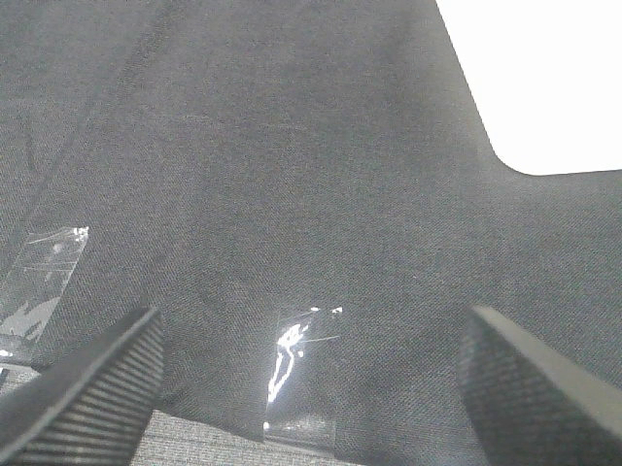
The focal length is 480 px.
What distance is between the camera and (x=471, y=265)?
14.62 inches

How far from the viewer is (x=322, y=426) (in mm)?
310

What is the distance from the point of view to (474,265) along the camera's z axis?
37.1cm

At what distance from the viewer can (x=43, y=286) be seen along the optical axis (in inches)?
14.13

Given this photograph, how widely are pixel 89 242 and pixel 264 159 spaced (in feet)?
0.51

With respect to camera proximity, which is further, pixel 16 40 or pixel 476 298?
pixel 16 40

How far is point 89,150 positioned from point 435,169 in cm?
30.2

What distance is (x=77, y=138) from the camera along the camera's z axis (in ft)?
1.44

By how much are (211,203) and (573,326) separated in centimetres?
28.6

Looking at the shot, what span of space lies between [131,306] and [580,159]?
15.00 inches

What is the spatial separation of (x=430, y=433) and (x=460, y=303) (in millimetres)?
93

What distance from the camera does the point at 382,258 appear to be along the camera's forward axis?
0.37 meters

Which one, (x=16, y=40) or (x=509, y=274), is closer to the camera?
(x=509, y=274)

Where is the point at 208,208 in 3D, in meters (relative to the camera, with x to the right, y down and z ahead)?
(-0.084, -0.007, 0.398)

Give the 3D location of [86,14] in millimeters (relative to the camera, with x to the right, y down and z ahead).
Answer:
(-244, -221, 535)

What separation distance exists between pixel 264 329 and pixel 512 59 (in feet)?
1.19

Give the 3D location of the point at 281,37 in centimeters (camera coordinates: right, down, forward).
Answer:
(-3.2, -19.0, 51.8)

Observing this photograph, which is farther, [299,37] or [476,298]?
[299,37]

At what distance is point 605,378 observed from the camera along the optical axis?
0.33m

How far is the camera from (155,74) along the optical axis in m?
0.48

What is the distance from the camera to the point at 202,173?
0.42 m
